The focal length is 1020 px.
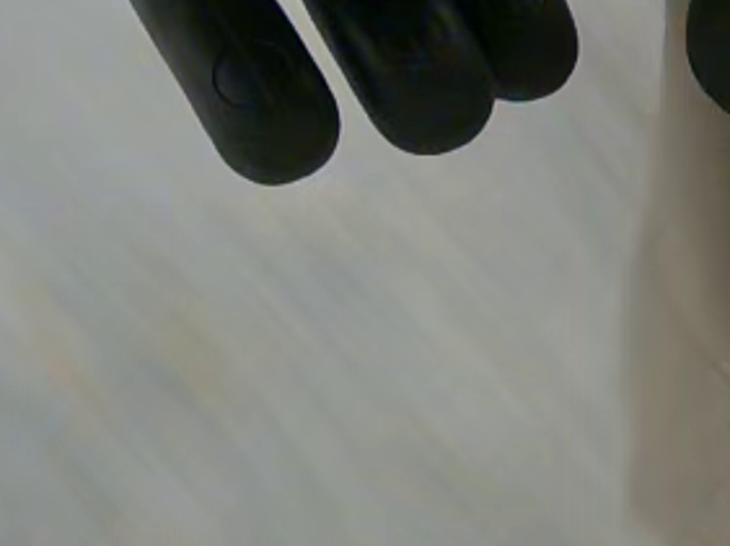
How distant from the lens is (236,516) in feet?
1.767

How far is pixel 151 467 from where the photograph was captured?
1.780ft

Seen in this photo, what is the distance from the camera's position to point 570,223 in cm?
55.4

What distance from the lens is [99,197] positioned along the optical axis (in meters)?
0.560

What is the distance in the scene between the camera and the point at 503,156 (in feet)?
1.834

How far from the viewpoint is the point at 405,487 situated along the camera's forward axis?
1.765 feet

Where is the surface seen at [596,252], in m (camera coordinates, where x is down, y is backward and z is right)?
(-0.011, -0.551, 0.127)

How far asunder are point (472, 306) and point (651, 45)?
185 millimetres

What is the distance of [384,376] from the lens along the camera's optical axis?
54.5 centimetres

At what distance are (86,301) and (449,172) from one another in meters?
0.197

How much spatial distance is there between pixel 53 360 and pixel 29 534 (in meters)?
0.083

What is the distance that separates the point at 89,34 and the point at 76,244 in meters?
0.114

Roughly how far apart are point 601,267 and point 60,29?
320 millimetres

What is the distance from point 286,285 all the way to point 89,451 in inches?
4.86

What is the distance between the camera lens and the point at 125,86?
567 mm

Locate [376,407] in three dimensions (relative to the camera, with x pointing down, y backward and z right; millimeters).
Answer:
(69, -543, 8)

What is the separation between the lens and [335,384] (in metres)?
0.545

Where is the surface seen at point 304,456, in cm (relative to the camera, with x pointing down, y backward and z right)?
(9.2, -54.1, -2.8)
